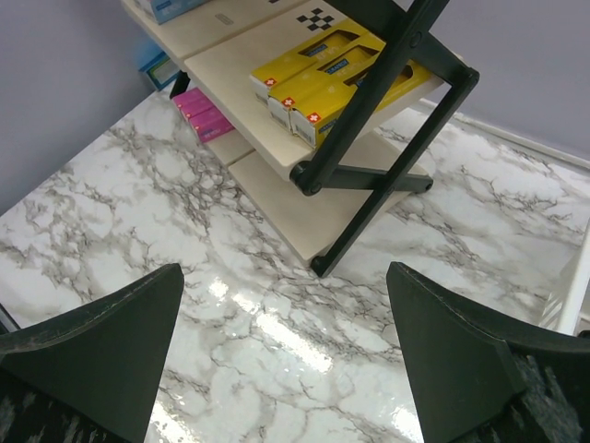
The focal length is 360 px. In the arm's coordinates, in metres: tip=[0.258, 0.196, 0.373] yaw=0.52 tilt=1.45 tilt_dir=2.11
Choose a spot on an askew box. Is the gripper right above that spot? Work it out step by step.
Askew box: pixel (314, 115)
Spot straight below the gripper: (325, 396)
Gap right in the image ~ 0.013 m (measured in the arm's xy plane; from this camera angle, the point appears left of the landing spot)
Gap up in the image ~ 0.191 m
Image right, in the arm's axes = (cos(yaw), sin(yaw)) = (cos(0.52), sin(0.52)) = (0.868, 0.497)
Image up, in the arm's axes = (-sin(yaw), cos(yaw)) = (-0.497, 0.868)
Move = gap right * image right + gap up * image up = 0.013 * (0.868, 0.497) + 0.191 * (-0.497, 0.868) = (-0.084, 0.172) m
Goal = tip + move = (0.258, 0.196) + (-0.084, 0.172) = (0.174, 0.368) m
Distance to move = sqrt((-0.084)**2 + 0.172**2) = 0.191 m
Lined up (within 0.02 m)? 0.191 >= 0.02, so no
